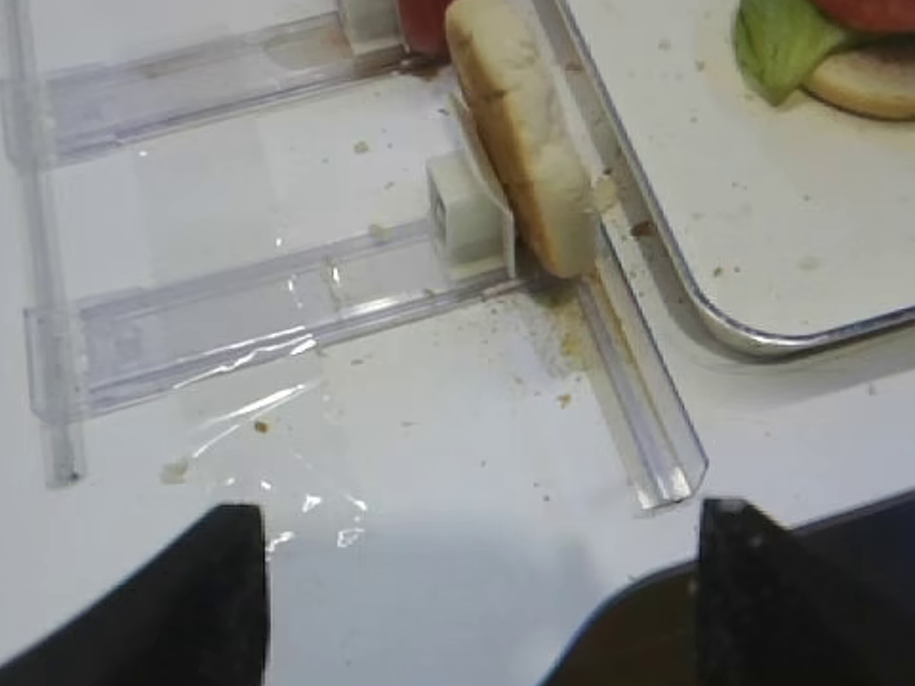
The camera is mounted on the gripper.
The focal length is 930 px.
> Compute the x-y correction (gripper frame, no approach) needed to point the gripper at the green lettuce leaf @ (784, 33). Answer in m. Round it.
It's 0.11 m right and 0.05 m up in the gripper's frame.
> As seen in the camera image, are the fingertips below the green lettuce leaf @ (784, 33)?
Yes.
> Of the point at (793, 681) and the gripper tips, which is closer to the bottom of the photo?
The point at (793, 681) is closer to the bottom edge than the gripper tips.
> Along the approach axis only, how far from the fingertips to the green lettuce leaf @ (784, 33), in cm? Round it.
That'd be 24 cm.
